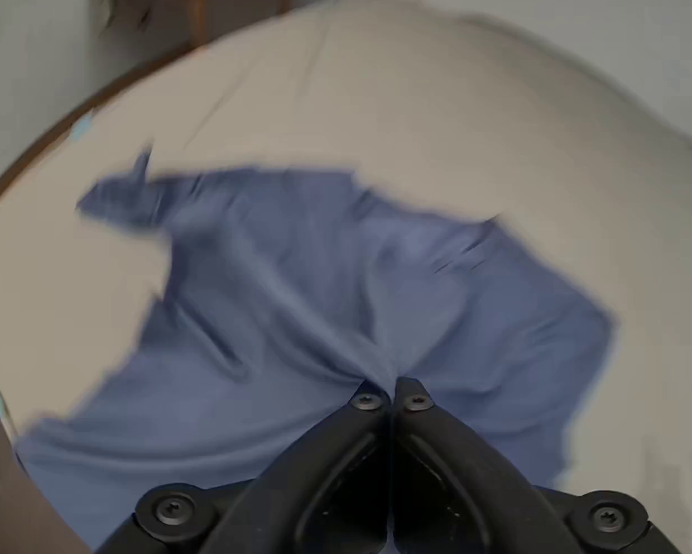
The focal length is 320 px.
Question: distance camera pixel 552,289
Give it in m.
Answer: 0.291 m.

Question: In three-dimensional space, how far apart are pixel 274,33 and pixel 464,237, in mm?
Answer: 675 mm.

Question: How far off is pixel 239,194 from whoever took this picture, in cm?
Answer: 32.4 cm.

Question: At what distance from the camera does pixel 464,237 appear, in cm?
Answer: 31.7 cm.

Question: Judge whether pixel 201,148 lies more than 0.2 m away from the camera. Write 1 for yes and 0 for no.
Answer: 1

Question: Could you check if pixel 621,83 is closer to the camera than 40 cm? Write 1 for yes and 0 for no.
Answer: 0

